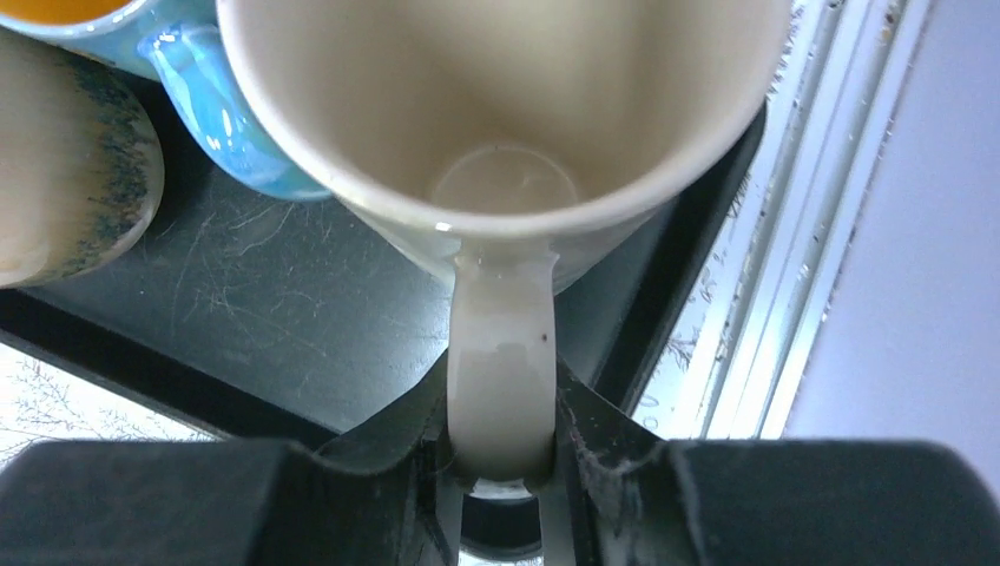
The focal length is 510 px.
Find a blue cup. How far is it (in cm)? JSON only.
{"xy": [155, 40], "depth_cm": 12.7}
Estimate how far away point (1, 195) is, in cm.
16.3
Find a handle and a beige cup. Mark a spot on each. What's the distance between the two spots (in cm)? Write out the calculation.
Handle: at (501, 347), depth ≈ 9.3 cm
Beige cup: at (501, 124), depth ≈ 17.5 cm
Difference in the image plane ≈ 6.7 cm
Depth difference = 17.5 - 9.3 = 8.2 cm
Straight-line distance = sqrt(difference in the image plane^2 + depth difference^2) = sqrt(6.7^2 + 8.2^2) = 10.6 cm
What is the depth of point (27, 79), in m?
0.169
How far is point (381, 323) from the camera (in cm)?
24.1
